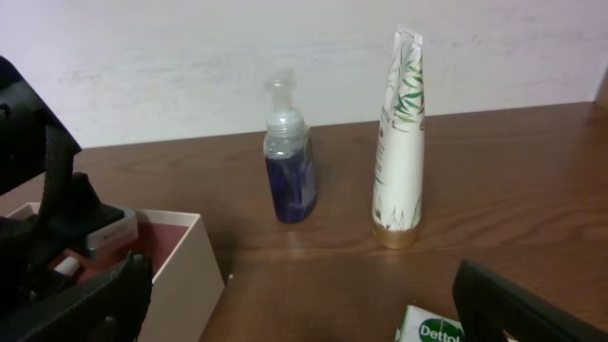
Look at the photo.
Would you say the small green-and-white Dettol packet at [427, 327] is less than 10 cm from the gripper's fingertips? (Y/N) N
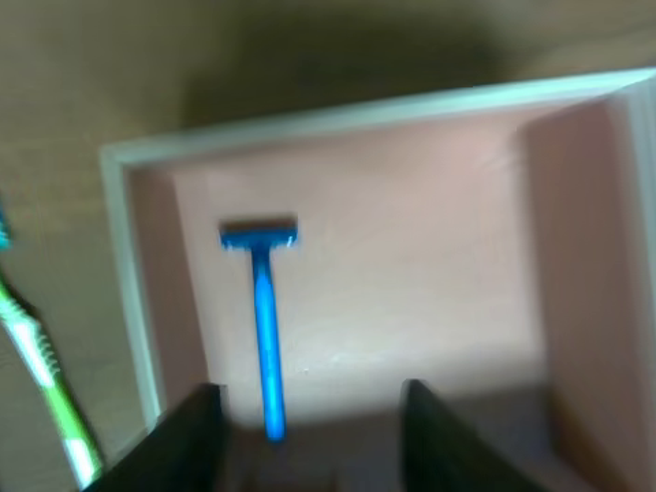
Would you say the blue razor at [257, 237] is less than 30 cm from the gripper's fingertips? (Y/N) Y
